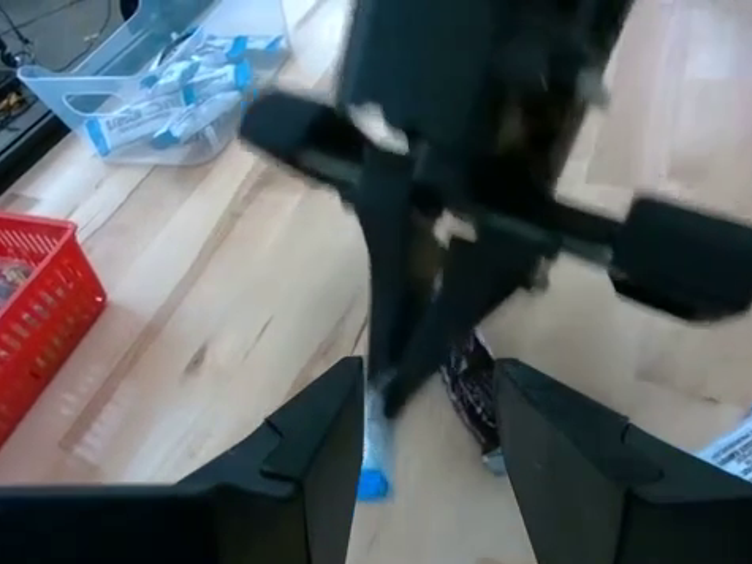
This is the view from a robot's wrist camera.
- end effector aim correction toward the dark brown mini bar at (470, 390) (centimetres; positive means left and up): -2.9, -6.7
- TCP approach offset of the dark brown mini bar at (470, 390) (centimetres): 10.7
